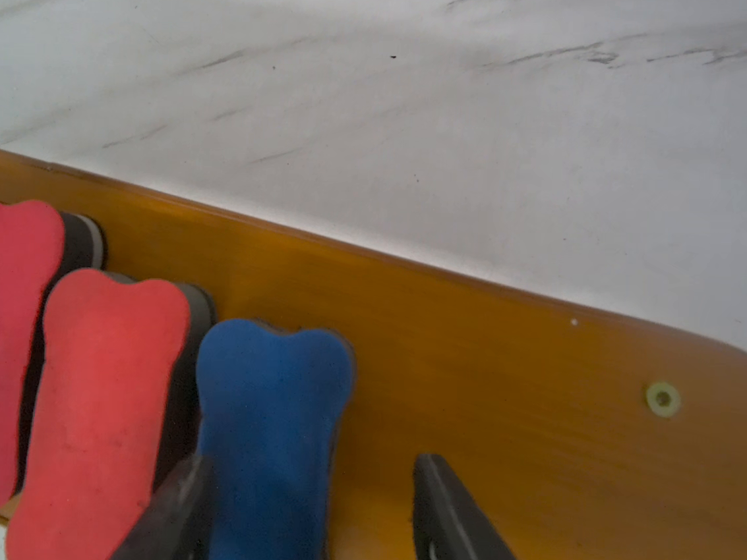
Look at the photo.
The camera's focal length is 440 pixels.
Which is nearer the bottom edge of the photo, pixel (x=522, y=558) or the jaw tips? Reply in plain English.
Pixel (x=522, y=558) is closer to the bottom edge than the jaw tips.
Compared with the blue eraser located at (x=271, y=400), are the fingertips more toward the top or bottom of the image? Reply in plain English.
The fingertips are closer to the bottom edge than the blue eraser located at (x=271, y=400).
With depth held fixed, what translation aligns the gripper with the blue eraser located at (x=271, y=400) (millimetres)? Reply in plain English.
Correction is 10 mm to the left and 11 mm up.
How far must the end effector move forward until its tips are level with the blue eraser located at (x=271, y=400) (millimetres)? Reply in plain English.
10 mm from the fingertips.
